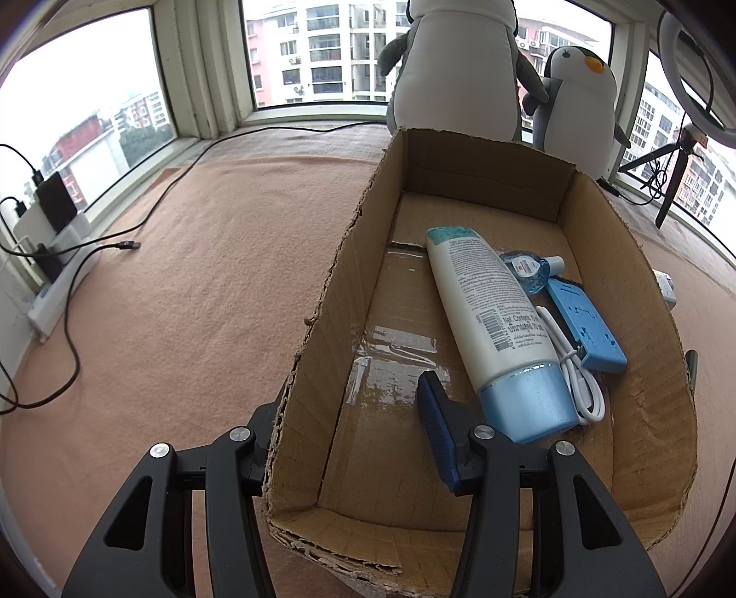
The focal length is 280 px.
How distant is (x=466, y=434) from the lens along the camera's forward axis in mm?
76

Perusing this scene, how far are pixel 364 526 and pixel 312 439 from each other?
1.64 inches

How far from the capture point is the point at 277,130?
1.285 feet

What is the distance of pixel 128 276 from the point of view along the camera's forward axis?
191 mm

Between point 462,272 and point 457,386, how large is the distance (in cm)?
5.8

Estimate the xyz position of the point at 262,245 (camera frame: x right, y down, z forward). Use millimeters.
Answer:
(-76, -46, 201)

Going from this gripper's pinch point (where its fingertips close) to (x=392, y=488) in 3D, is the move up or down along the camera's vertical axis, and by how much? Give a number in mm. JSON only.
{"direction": "down", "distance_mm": 42}

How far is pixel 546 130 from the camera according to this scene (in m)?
0.266

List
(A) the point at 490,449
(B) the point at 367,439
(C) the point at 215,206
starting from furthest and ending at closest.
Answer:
(C) the point at 215,206, (B) the point at 367,439, (A) the point at 490,449

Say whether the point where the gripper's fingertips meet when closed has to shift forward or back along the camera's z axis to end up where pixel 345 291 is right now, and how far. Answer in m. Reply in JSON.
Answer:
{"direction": "back", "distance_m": 0.021}

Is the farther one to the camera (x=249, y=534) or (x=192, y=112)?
(x=192, y=112)

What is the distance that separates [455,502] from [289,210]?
237 millimetres

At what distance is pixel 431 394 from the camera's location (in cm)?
10.2

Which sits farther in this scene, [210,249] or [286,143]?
[286,143]

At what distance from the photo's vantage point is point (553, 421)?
0.274 feet

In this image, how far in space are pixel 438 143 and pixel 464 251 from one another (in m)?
0.112

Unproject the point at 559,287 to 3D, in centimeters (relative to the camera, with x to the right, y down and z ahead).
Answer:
(12.8, -1.2, 15.3)

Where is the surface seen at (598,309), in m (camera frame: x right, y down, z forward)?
(0.162, 0.003, 0.146)

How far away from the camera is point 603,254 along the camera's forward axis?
146 mm

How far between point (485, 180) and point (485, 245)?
9.2 centimetres

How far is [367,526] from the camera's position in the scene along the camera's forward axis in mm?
84

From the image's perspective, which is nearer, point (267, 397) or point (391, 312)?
point (267, 397)

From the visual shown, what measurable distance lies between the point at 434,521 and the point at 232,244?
22.4 centimetres

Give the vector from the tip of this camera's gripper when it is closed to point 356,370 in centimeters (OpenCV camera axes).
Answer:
(-0.3, -0.4, 0.4)

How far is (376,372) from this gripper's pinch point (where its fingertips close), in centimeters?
0.8

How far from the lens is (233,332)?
0.155 metres

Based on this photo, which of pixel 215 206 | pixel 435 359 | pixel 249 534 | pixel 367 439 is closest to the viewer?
pixel 249 534
